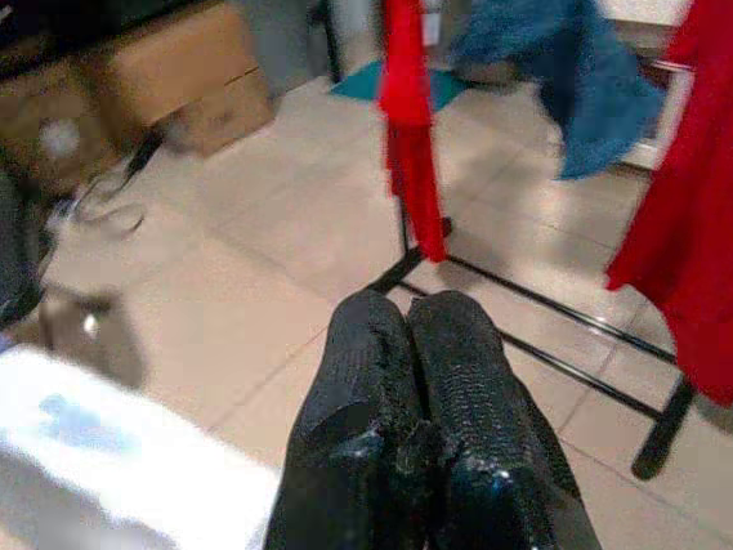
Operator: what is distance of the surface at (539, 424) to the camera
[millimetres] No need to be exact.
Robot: 70 millimetres
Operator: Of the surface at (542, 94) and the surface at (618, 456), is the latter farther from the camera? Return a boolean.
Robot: true
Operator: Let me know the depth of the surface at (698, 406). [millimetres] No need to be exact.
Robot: 923 millimetres
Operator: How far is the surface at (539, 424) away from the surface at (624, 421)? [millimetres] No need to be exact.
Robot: 998 millimetres
